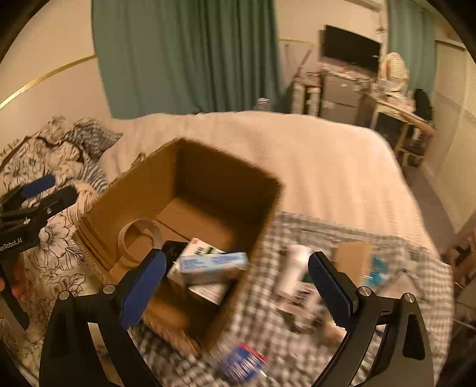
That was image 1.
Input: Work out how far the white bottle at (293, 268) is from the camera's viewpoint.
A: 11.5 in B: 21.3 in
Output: A: 11.5 in
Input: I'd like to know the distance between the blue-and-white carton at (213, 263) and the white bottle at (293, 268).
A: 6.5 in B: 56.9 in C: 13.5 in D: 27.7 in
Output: A: 6.5 in
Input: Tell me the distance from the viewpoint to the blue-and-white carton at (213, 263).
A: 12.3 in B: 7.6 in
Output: B: 7.6 in
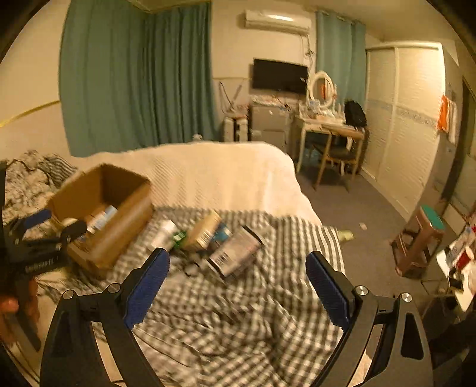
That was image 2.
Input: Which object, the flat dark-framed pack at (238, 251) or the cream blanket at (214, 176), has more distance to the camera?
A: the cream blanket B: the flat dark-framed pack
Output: A: the cream blanket
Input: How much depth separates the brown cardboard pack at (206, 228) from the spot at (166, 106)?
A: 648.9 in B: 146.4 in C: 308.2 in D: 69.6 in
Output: D: 69.6 in
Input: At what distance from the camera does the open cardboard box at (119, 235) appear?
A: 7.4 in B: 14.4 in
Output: B: 14.4 in
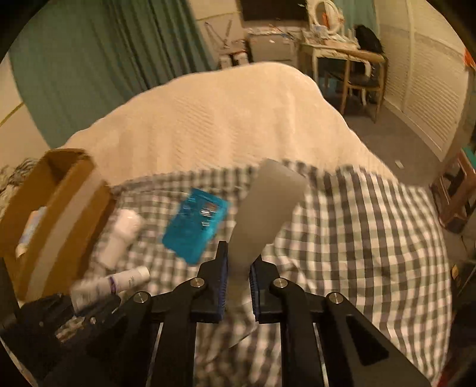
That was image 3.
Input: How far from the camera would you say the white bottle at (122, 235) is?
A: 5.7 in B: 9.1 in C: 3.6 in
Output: B: 9.1 in
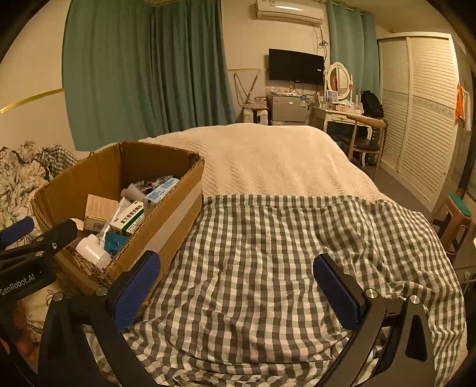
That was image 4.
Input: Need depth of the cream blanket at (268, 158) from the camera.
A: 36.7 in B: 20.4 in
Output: B: 20.4 in
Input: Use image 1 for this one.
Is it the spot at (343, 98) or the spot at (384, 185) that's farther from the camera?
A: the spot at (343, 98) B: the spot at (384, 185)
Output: A: the spot at (343, 98)
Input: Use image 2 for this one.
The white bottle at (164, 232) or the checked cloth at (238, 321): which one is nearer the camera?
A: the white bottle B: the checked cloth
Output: B: the checked cloth
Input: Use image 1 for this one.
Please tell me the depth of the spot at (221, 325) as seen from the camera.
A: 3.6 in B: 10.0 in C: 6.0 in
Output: C: 6.0 in
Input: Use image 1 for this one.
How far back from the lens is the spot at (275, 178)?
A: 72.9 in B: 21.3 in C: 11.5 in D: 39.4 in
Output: C: 11.5 in
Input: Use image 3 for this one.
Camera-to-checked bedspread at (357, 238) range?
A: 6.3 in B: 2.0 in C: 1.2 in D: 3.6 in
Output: A: 6.3 in
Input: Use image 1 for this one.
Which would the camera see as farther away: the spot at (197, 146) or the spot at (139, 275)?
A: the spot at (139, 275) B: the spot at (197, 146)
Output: B: the spot at (197, 146)
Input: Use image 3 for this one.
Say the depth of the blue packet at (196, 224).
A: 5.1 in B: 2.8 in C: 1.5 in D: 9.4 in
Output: D: 9.4 in
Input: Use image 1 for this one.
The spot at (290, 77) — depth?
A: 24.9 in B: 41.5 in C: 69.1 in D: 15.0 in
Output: C: 69.1 in
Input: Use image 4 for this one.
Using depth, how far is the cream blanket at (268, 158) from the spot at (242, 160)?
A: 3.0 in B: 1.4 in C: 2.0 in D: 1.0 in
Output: A: 3.0 in
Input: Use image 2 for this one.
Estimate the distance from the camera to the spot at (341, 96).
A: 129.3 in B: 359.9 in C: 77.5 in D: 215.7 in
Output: C: 77.5 in
